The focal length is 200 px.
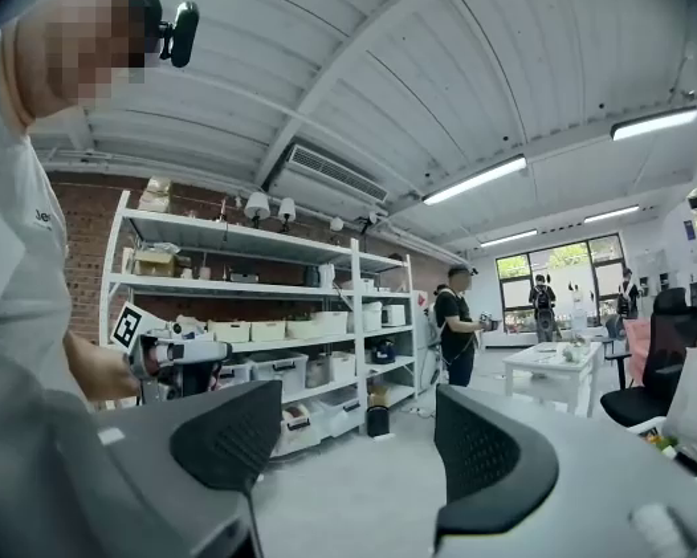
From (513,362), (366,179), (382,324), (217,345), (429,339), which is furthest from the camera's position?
(429,339)

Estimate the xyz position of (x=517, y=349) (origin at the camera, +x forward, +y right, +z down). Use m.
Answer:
(4.273, 4.612, 1.893)

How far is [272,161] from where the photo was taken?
1797 mm

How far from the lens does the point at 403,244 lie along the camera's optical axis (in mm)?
3726

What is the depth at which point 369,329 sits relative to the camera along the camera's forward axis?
2.031 metres

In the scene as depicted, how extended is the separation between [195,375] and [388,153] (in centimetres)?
243.3

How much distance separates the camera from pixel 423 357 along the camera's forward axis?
2687 mm

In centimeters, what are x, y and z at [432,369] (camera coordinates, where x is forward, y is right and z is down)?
(283.1, 132.5, 141.9)

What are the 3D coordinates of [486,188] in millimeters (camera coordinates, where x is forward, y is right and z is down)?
(2517, 2077, -1382)

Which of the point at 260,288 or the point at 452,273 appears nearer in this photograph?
the point at 260,288

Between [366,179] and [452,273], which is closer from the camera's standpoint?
[452,273]

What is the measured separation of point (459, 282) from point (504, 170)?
4.202ft

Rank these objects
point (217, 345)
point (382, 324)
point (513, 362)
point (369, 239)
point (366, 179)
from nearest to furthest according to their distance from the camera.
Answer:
point (217, 345), point (513, 362), point (366, 179), point (382, 324), point (369, 239)

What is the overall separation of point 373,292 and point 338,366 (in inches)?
35.53

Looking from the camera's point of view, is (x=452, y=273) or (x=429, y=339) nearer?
(x=452, y=273)

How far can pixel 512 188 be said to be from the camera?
241.8 centimetres

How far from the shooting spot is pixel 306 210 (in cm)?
247.6

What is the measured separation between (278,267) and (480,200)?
3263 mm

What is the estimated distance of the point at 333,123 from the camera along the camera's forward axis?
1611 mm

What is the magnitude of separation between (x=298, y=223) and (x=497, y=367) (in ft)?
14.511

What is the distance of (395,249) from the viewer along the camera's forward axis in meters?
3.786

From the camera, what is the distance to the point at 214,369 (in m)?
0.257

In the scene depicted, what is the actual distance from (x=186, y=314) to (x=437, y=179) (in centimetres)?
329.8
